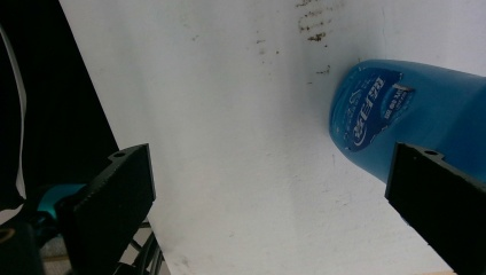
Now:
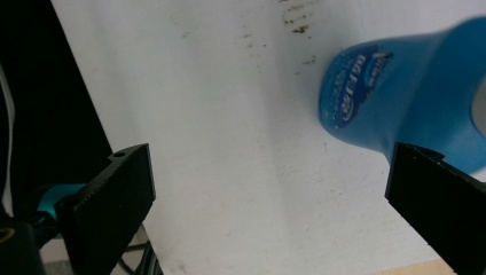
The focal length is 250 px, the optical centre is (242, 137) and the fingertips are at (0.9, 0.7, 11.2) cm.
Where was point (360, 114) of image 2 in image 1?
[373, 144]
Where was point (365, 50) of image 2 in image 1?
[384, 74]
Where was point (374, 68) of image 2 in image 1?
[393, 100]
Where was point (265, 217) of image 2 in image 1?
[268, 221]
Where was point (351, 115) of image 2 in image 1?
[363, 142]
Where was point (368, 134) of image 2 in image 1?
[379, 166]
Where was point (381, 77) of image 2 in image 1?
[398, 113]
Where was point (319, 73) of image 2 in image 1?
[333, 84]
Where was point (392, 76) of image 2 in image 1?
[411, 117]
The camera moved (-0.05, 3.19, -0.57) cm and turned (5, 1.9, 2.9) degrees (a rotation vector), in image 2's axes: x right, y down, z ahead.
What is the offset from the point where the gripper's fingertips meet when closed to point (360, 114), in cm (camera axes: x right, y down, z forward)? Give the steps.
In image 1: (373, 144)
Lens distortion: small
Without the rotation = (373, 144) rotated by (-5, -1.9, -2.9) degrees = (364, 159)
Parallax in y = 159 - 114 = 45 px
Pixels from centre = 159 - 137 = 22 px
Depth = (focal length × move down - pixels from centre × move ahead) / parallax = (250 × 3.19 - 22 × (-0.57)) / 45 = (797.5 - (-12.54)) / 45 = 810.04 / 45 = 18.0 cm
Right of the camera = (x - centre x) × depth / focal length = (360 - 242) × 18.0 / 250 = 8.5 cm
Down from the camera = (y - centre y) × depth / focal length = (114 - 137) × 18.0 / 250 = -1.7 cm
From the fingertips = (right, down, depth) - fingertips = (8.5, -1.7, 18.0) - (0.9, 0.7, 11.2) = (7.6, -2.4, 6.8) cm
If I closed now, would that point be between the fingertips? no
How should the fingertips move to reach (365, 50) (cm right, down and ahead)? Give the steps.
In image 1: (384, 74)
Lens distortion: small
Without the rotation = (384, 74) rotated by (-5, -1.9, -2.9) degrees = (368, 91)
Parallax in y = 91 - 50 = 41 px
Pixels from centre = 91 - 137 = -46 px
Depth = (focal length × move down - pixels from centre × move ahead) / parallax = (250 × 3.19 - (-46) × (-0.57)) / 41 = (797.5 - 26.22) / 41 = 771.28 / 41 = 18.8 cm
Right of the camera = (x - centre x) × depth / focal length = (365 - 242) × 18.8 / 250 = 9.2 cm
Down from the camera = (y - centre y) × depth / focal length = (50 - 137) × 18.8 / 250 = -6.5 cm
From the fingertips = (right, down, depth) - fingertips = (9.2, -6.5, 18.8) - (0.9, 0.7, 11.2) = (8.3, -7.2, 7.6) cm
If I closed now, would that point be between the fingertips? no
